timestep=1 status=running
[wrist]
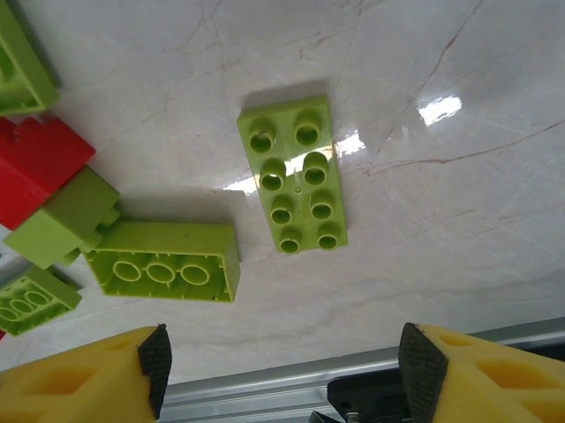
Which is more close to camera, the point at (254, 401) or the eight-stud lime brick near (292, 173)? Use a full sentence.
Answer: The nearer to the camera, of the point at (254, 401) and the eight-stud lime brick near (292, 173), is the eight-stud lime brick near (292, 173).
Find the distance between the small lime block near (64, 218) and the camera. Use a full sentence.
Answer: As far as I can tell, the small lime block near (64, 218) is 13.1 centimeters from the camera.
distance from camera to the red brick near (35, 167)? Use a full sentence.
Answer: The red brick near (35, 167) has a depth from the camera of 12.0 centimeters.
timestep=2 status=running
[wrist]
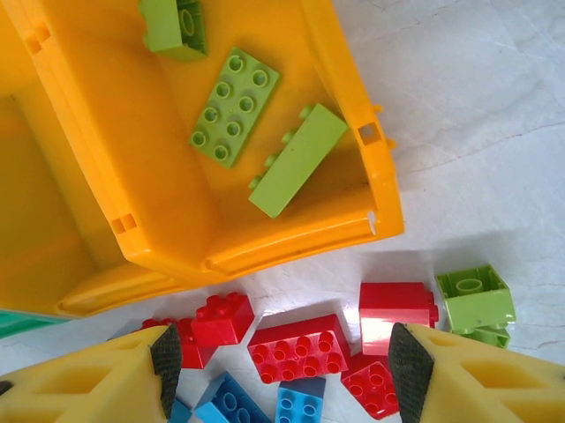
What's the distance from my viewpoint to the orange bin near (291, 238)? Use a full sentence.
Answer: Looking through the camera, the orange bin near (291, 238) is about 18.0 centimeters away.
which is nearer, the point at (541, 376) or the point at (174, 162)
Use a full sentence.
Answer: Depth-wise, of the point at (541, 376) and the point at (174, 162), the nearer is the point at (541, 376).
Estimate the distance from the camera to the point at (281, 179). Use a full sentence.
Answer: The depth at the point at (281, 179) is 18.4 centimeters.
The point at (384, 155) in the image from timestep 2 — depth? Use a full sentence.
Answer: From where the picture was taken, the point at (384, 155) in the image from timestep 2 is about 12.7 centimeters away.
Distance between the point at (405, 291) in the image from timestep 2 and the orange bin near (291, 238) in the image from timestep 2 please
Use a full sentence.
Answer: The direct distance between the point at (405, 291) in the image from timestep 2 and the orange bin near (291, 238) in the image from timestep 2 works out to 8.2 centimeters.
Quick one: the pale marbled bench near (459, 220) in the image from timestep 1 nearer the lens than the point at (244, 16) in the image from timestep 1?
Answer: no
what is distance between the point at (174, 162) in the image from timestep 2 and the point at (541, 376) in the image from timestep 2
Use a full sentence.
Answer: A string stretched from the point at (174, 162) in the image from timestep 2 to the point at (541, 376) in the image from timestep 2 would measure 18.2 centimeters.
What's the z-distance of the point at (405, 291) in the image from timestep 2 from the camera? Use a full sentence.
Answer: Measured from the camera, the point at (405, 291) in the image from timestep 2 is 20.7 centimeters away.
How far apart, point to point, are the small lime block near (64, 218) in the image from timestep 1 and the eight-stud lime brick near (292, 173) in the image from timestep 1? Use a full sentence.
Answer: The 3D distance between the small lime block near (64, 218) in the image from timestep 1 and the eight-stud lime brick near (292, 173) in the image from timestep 1 comes to 8.9 centimeters.
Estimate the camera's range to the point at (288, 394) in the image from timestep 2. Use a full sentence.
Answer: The estimated depth of the point at (288, 394) in the image from timestep 2 from the camera is 24.1 centimeters.
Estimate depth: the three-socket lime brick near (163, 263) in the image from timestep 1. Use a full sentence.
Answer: The distance between the camera and the three-socket lime brick near (163, 263) in the image from timestep 1 comes out to 15.1 centimeters.
